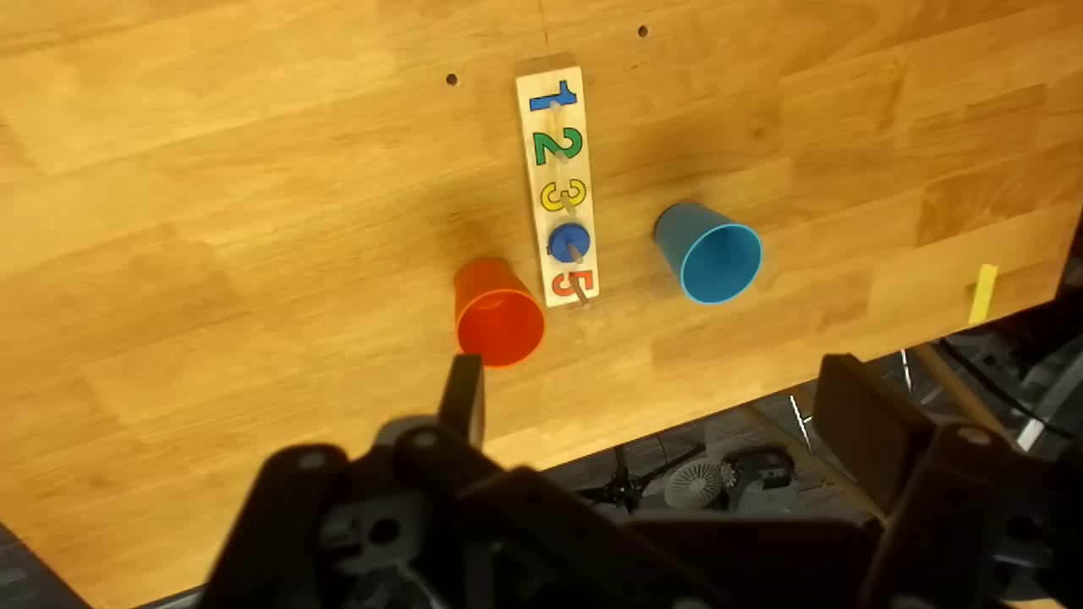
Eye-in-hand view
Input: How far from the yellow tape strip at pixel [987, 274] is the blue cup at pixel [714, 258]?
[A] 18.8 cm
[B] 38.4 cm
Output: [B]
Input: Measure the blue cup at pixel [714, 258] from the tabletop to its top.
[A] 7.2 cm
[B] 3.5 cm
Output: [A]
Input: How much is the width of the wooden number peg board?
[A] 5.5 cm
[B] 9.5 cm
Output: [A]
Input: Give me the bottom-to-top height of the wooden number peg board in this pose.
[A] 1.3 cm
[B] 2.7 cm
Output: [B]
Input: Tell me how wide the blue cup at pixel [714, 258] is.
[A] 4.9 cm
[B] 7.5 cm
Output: [B]
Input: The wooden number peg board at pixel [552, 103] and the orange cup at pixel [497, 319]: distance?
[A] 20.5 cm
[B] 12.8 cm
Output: [A]
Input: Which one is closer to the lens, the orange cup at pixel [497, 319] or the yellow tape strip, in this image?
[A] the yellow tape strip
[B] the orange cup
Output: [B]
